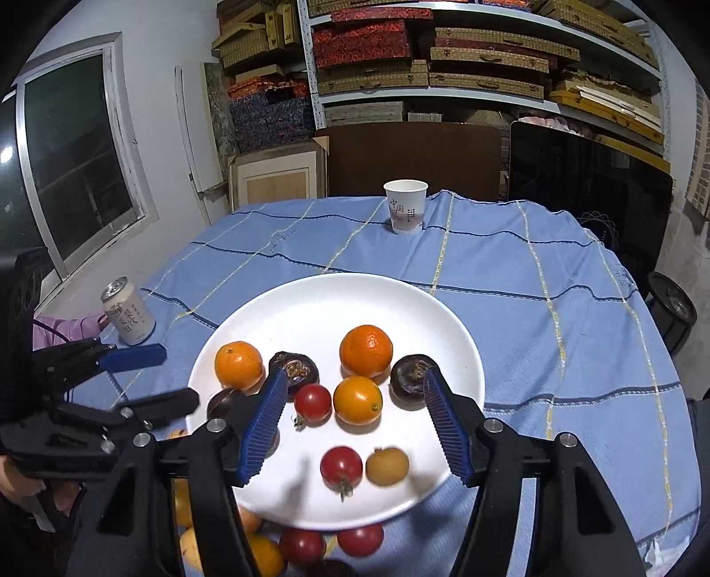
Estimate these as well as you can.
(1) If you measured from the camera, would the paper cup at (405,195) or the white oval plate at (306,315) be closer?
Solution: the white oval plate
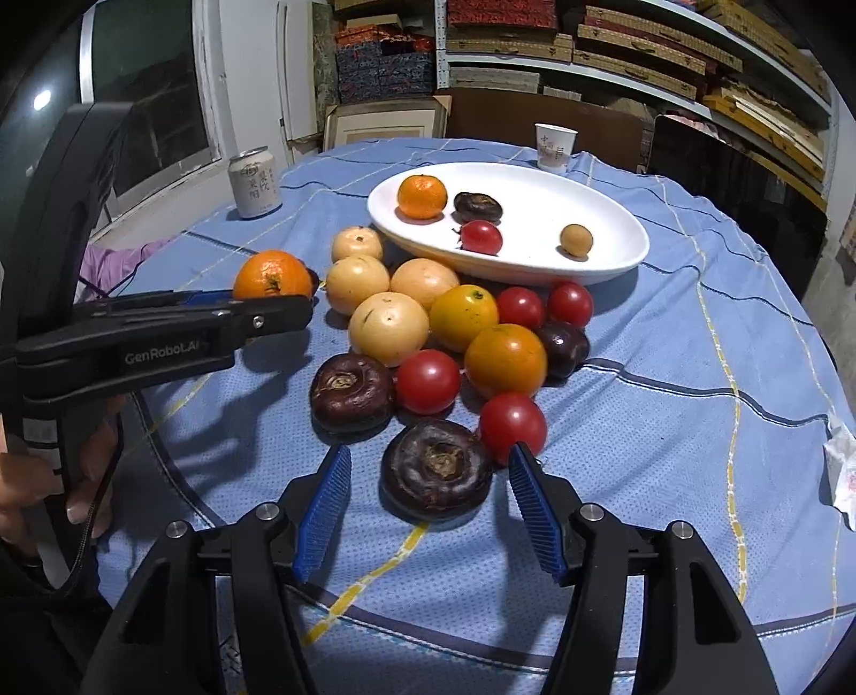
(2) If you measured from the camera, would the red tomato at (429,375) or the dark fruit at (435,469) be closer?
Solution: the dark fruit
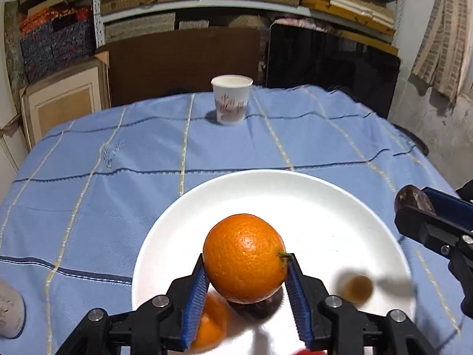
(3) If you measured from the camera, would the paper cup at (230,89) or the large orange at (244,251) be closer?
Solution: the large orange
